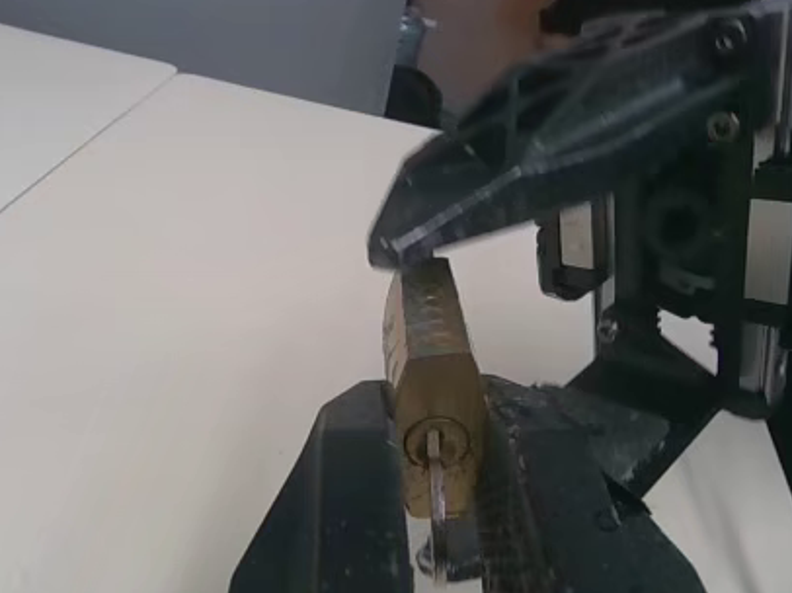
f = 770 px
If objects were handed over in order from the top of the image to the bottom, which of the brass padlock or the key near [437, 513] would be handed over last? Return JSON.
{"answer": "the key"}
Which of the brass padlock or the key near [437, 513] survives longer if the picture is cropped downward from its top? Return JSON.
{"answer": "the key"}
